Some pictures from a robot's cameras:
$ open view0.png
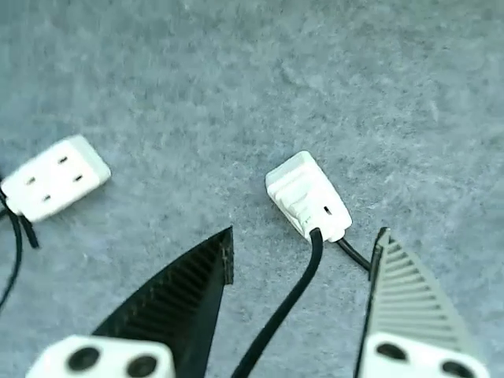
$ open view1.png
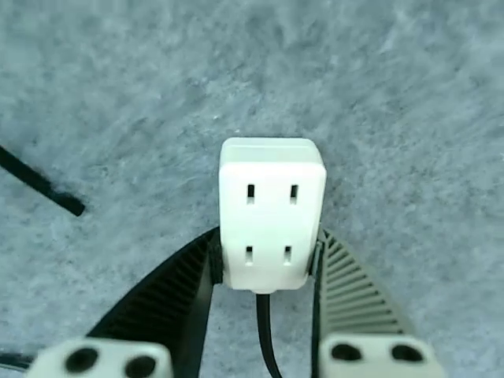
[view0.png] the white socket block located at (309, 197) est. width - 0.031 m
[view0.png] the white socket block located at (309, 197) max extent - 0.053 m
